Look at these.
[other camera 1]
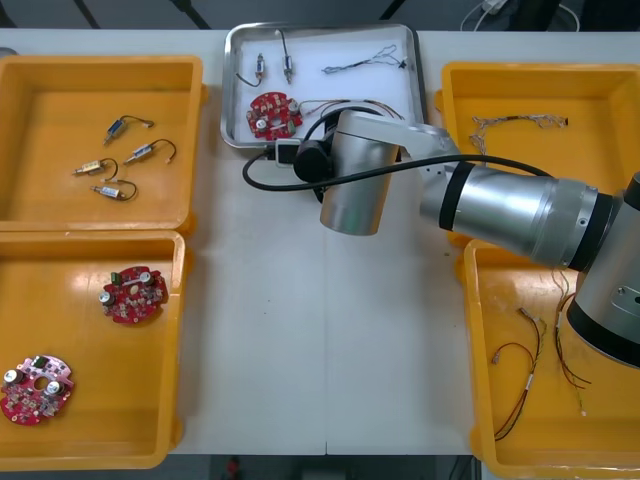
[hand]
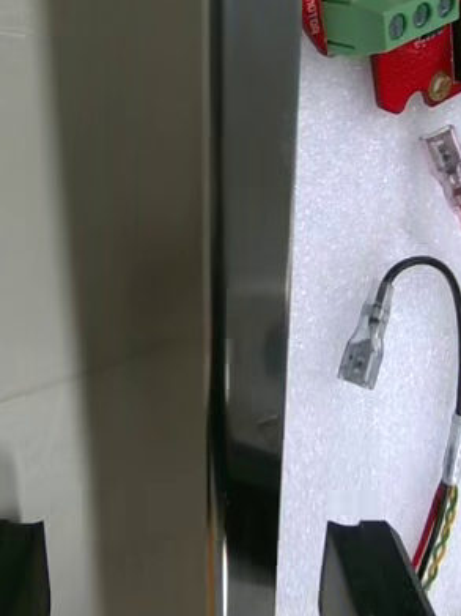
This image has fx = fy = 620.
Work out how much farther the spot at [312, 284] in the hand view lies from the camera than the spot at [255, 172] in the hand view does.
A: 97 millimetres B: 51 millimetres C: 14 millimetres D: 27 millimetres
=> B
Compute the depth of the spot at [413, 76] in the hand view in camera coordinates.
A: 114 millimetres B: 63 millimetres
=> A
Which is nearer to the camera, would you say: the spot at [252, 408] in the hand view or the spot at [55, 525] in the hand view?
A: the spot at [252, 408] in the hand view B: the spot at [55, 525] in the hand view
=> A
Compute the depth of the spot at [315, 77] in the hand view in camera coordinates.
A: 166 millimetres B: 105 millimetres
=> B
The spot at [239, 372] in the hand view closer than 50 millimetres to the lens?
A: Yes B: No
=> B
